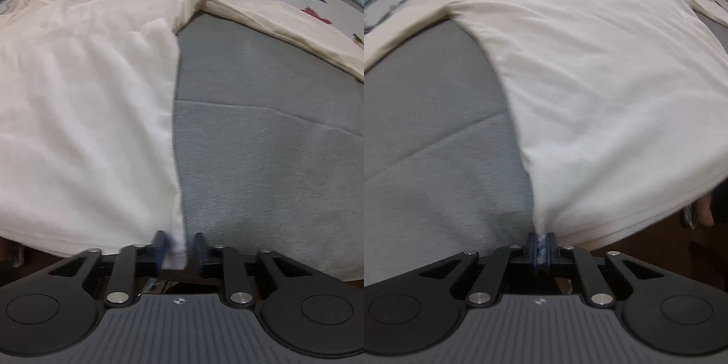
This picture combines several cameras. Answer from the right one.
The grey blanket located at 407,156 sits 155 millimeters from the camera.
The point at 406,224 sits 145 millimeters from the camera.
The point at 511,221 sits 152 millimeters from the camera.
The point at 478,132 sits 163 millimeters from the camera.
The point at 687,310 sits 45 millimeters from the camera.
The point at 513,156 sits 161 millimeters from the camera.
